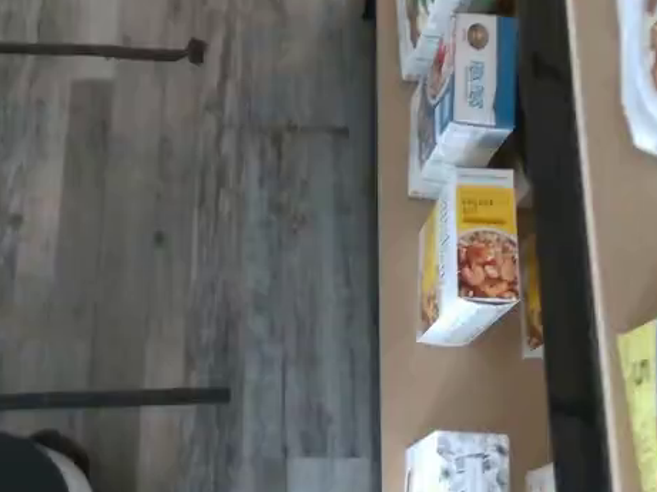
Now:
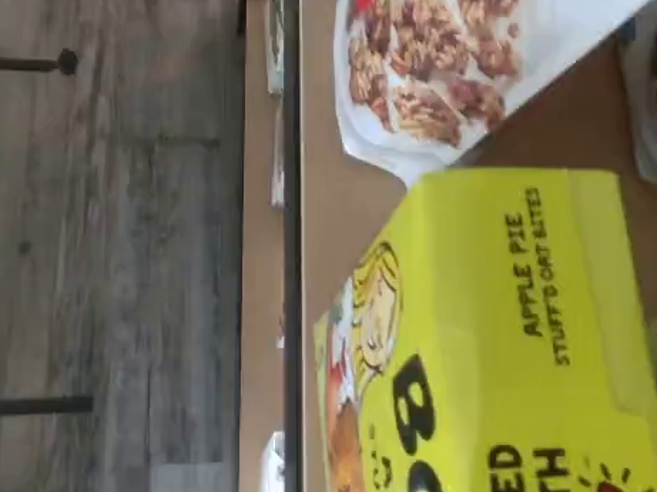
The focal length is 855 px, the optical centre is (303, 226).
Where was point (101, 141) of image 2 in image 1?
[230, 130]
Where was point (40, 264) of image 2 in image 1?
[174, 254]
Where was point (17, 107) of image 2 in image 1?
[148, 97]
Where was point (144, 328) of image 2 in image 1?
[278, 320]
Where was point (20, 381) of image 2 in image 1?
[158, 371]
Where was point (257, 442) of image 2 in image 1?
[398, 438]
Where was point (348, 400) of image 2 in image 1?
out of view
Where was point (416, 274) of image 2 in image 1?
out of view
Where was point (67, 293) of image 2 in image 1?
[201, 283]
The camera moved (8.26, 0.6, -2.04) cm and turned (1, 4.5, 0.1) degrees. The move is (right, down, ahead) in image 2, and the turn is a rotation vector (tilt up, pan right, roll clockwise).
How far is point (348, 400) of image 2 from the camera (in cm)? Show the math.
Match in image 1: out of view, so can't triangulate
Estimated depth ≈ 26.0 cm
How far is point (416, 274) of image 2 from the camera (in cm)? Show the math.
Match in image 1: out of view, so can't triangulate
Estimated depth ≈ 19.4 cm
